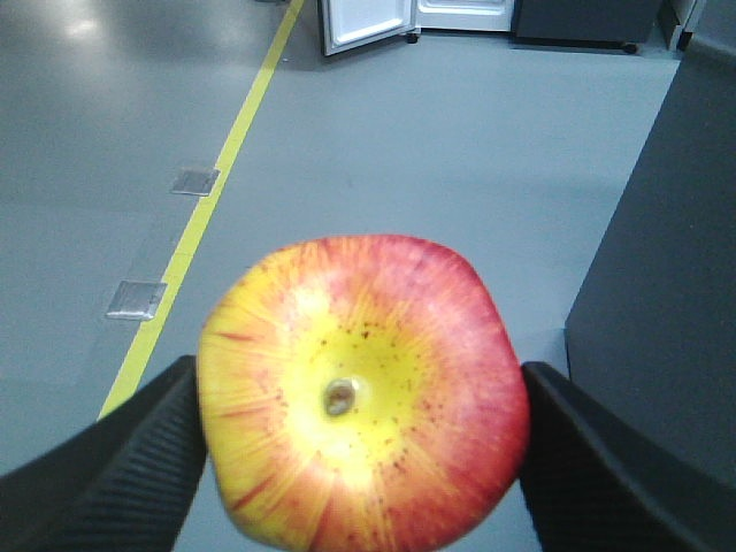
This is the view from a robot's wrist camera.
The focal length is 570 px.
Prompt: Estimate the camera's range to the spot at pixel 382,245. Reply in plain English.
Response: In this image, the depth of the spot at pixel 382,245 is roughly 114 mm.

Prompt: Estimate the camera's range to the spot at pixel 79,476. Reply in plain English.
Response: In this image, the depth of the spot at pixel 79,476 is roughly 77 mm.

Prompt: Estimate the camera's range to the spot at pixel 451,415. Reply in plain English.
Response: In this image, the depth of the spot at pixel 451,415 is roughly 100 mm.

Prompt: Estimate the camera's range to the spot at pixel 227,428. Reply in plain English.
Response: In this image, the depth of the spot at pixel 227,428 is roughly 101 mm.

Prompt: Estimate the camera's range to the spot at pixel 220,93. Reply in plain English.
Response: In this image, the depth of the spot at pixel 220,93 is roughly 2021 mm.

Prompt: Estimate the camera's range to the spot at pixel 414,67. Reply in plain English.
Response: In this image, the depth of the spot at pixel 414,67 is roughly 2097 mm.

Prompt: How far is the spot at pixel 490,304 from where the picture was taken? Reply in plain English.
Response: In this image, the depth of the spot at pixel 490,304 is roughly 115 mm.

